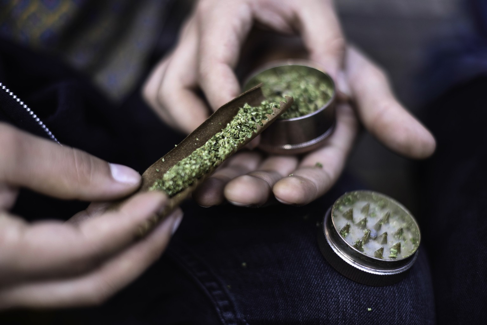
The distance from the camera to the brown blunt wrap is 19.1 cm.
